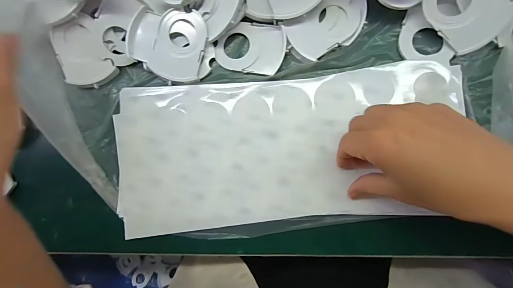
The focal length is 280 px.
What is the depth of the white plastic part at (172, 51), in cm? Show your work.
Edges: (126, 47), (213, 47)
Actual size ≈ 9.4 cm
Size in the image = 213 - 126 = 87 px
Depth = focal length * actual size / size in the image = 280 * 9.4 / 87 = 30.3 cm
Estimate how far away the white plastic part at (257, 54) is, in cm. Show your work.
Edges: (214, 48), (285, 48)
Actual size ≈ 7.6 cm
Size in the image = 285 - 214 = 71 px
Depth = focal length * actual size / size in the image = 280 * 7.6 / 71 = 30.0 cm
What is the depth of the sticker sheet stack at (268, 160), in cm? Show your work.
Edges: (115, 140), (465, 112)
Actual size ≈ 35.5 cm
Size in the image = sqrt((465 - 115)^2 + (140 - 112)^2) = 351 px
Depth = focal length * actual size / size in the image = 280 * 35.5 / 351 = 28.3 cm
